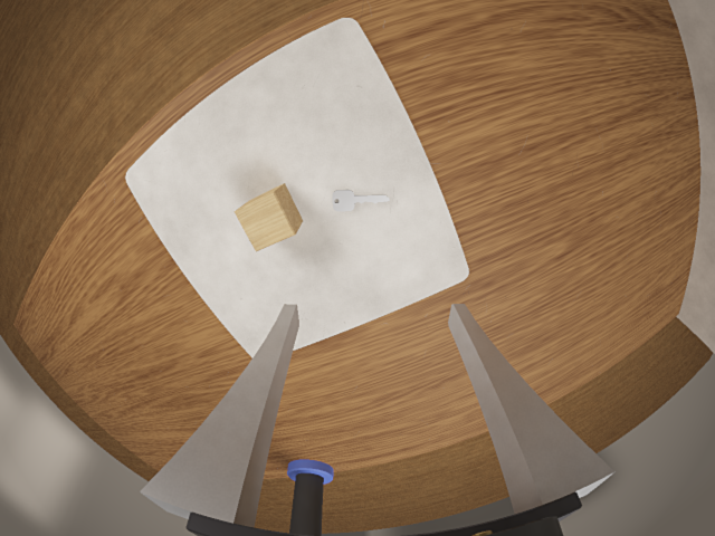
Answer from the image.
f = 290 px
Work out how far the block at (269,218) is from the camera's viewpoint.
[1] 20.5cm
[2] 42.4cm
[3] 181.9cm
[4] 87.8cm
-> 1
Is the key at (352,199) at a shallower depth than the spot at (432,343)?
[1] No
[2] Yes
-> 2
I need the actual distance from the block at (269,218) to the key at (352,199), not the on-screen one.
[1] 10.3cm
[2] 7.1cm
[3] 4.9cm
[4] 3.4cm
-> 2
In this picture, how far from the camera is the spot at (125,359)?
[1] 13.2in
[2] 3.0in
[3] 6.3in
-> 1
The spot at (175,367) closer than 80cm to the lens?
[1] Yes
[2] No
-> 1
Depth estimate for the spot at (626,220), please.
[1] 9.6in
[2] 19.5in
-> 1
